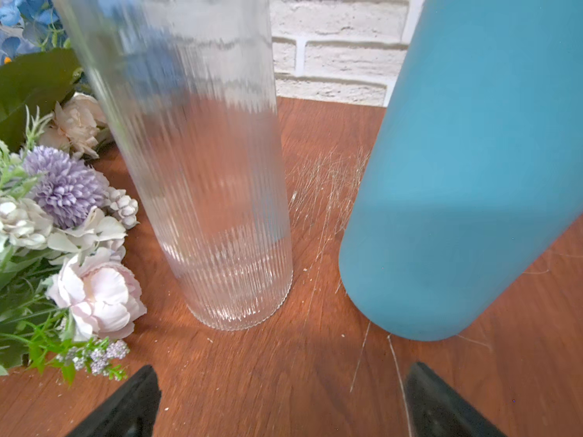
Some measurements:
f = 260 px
Input: If the white bloom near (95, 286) tows the blue vase behind it, which way is the pair heading in the image, right or left?
Output: Left
Input: If you cut out the white bloom and the blue vase and pasted them in a row keeping their left-to-right order, which would be leftmost, the blue vase or the white bloom?
Output: The white bloom
